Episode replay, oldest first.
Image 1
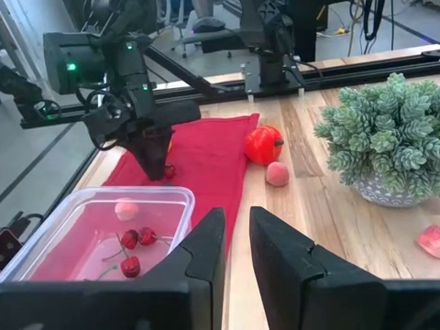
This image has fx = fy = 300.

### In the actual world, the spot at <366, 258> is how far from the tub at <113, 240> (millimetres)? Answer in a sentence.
The distance from the spot at <366, 258> to the tub at <113, 240> is 299 mm.

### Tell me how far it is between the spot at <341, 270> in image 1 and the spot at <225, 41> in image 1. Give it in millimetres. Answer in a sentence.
distance from the spot at <341, 270> in image 1 to the spot at <225, 41> in image 1 is roughly 1008 mm

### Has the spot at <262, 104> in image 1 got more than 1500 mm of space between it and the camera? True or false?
False.

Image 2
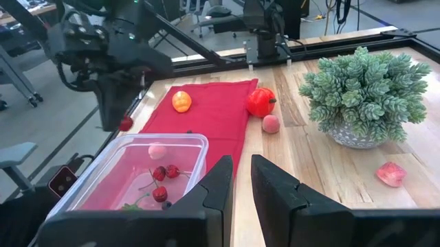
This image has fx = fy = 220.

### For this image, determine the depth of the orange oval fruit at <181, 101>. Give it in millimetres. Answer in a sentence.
The camera sees the orange oval fruit at <181, 101> at a depth of 515 mm.

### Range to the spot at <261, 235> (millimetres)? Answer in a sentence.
Seen from the camera, the spot at <261, 235> lies at a depth of 270 mm.

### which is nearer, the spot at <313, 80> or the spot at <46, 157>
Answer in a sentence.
In the depth comparison of the spot at <313, 80> and the spot at <46, 157>, the closer one is the spot at <313, 80>.

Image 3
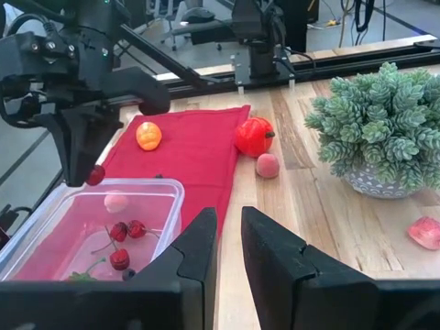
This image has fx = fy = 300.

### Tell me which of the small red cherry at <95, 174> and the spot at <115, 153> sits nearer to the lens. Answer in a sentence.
Between the small red cherry at <95, 174> and the spot at <115, 153>, the one that comes first in depth is the small red cherry at <95, 174>.

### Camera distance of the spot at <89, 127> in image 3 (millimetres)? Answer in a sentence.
In camera coordinates, the spot at <89, 127> in image 3 has a depth of 282 mm.

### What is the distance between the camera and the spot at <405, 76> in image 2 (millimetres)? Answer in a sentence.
The spot at <405, 76> in image 2 has a depth from the camera of 274 mm.

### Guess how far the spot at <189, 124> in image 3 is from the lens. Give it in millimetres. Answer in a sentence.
The range from the camera to the spot at <189, 124> in image 3 is 568 mm.

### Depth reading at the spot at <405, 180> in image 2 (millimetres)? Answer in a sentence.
From where the picture was taken, the spot at <405, 180> in image 2 is about 292 mm away.

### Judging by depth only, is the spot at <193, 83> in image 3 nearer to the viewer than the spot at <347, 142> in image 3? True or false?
False.

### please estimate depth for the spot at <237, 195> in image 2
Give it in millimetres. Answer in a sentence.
The spot at <237, 195> in image 2 has a depth from the camera of 320 mm.

